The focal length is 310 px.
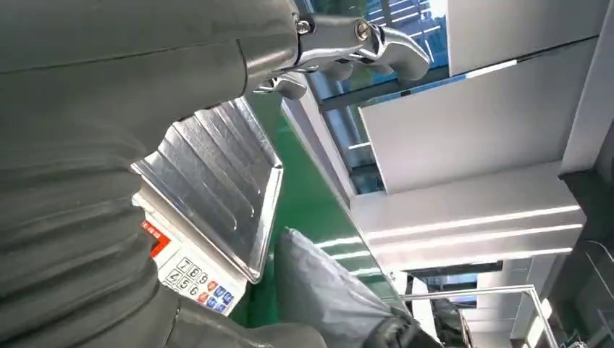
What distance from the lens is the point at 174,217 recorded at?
297 millimetres

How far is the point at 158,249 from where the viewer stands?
288mm
